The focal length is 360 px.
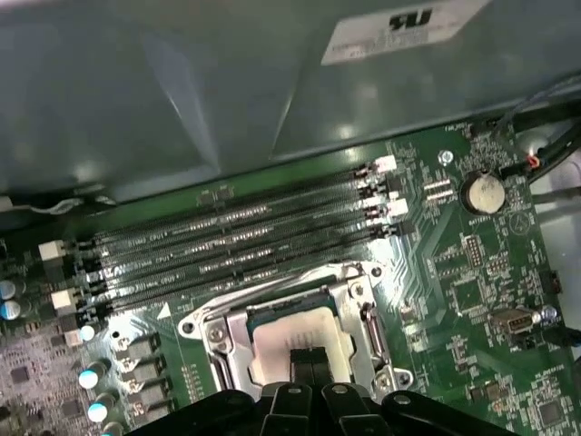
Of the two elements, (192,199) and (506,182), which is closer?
(192,199)

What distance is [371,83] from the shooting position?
94 millimetres

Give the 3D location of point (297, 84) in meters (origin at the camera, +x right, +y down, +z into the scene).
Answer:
(0.002, -0.032, 0.084)

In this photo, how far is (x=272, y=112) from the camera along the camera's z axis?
0.324 ft

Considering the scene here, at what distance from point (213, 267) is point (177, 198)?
0.036 meters

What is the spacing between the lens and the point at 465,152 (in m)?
0.189

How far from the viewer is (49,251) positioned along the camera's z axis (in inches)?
5.66

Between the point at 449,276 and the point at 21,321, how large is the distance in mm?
204

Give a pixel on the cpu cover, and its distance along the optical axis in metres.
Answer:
(218, 341), 0.163 metres

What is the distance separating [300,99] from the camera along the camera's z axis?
0.094m

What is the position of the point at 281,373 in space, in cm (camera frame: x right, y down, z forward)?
(-0.3, 7.0, 16.5)

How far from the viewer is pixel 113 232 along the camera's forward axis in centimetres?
16.3

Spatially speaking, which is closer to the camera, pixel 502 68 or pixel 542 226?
pixel 502 68

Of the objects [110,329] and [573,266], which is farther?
[573,266]

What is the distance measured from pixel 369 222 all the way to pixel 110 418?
15.0 cm

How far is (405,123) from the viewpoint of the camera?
0.542ft

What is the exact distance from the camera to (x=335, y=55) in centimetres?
7.2

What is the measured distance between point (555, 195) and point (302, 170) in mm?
157
